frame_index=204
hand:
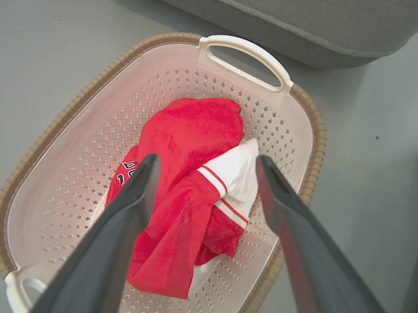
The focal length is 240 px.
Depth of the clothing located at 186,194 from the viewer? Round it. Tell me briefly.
Looks like 10in.
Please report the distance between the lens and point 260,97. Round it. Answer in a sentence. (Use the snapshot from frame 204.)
I'd estimate 12in.
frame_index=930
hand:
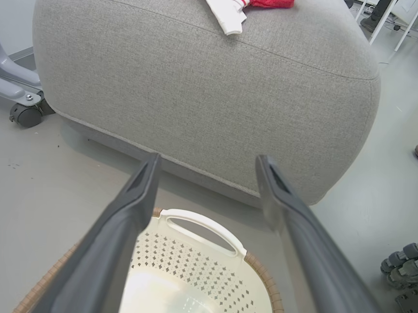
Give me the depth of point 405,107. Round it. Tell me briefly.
43in or so.
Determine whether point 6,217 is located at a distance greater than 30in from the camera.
No
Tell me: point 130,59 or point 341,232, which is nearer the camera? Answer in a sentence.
I'd say point 130,59.
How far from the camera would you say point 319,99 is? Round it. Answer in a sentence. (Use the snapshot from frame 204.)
I'd say 17in.
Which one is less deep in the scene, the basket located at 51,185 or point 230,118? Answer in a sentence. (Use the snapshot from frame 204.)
That's the basket located at 51,185.
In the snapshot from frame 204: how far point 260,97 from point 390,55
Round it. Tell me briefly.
15in
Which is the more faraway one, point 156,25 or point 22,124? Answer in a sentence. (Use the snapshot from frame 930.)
Point 22,124 is the farther one.
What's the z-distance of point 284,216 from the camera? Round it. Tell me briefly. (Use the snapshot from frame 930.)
3in from the camera.
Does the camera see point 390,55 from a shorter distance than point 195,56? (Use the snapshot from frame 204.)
No
